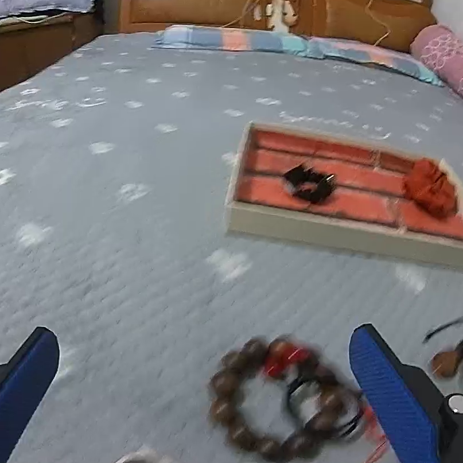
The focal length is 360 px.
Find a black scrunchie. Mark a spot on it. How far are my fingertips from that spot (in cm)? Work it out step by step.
Where the fingertips would meet: pixel (201, 323), depth ~ 13.1 cm
Black scrunchie: pixel (308, 184), depth ~ 42.3 cm
Forward = object depth - fingertip depth = 42.3 - 13.1 = 29.2 cm
Right of the fingertips ~ 13.3 cm
Down from the fingertips ~ -9.2 cm
Straight-line distance = sqrt(forward**2 + right**2 + down**2) = sqrt(29.2**2 + 13.3**2 + (-9.2)**2) = 33.4 cm
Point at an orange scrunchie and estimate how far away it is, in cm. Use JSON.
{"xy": [430, 190], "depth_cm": 38.9}
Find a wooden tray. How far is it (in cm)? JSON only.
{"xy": [360, 241], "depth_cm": 33.1}
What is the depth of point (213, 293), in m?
0.298
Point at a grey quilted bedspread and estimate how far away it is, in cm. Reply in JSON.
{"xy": [30, 210], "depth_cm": 37.4}
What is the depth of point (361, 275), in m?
0.318
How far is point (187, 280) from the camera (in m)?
0.308
